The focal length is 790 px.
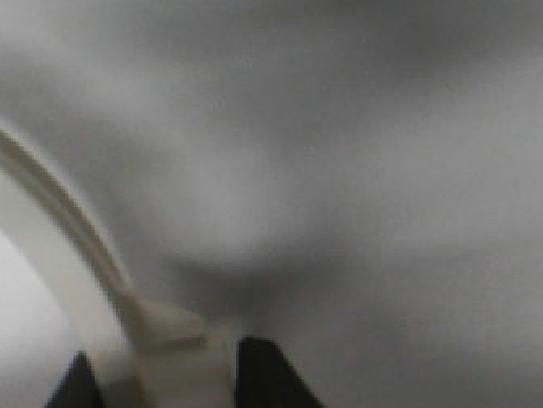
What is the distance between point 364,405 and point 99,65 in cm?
7.1

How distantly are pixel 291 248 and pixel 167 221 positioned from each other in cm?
2.1

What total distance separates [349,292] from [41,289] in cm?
5.1

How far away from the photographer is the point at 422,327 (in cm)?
13.6

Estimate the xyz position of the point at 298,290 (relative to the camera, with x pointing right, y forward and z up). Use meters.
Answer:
(0.004, 0.133, -0.014)

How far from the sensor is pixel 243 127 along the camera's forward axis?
0.129m

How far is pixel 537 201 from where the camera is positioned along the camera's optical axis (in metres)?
0.134

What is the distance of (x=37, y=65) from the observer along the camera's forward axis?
0.408 ft

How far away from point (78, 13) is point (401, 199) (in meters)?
0.060

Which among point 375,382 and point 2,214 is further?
point 375,382

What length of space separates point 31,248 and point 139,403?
0.023 metres

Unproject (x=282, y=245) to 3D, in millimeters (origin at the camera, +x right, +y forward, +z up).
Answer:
(2, 132, -7)

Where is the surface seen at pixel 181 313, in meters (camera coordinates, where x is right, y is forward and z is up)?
(-0.013, 0.113, -0.016)

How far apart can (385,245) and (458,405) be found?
0.097ft

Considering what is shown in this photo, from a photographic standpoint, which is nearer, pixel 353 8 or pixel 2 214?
pixel 2 214

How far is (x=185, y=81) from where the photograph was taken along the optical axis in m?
0.127

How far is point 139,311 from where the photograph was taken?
0.343 ft

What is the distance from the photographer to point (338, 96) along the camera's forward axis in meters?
0.129

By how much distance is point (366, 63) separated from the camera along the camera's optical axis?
0.129 metres

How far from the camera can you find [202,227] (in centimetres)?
13.1

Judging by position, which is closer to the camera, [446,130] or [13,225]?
[13,225]
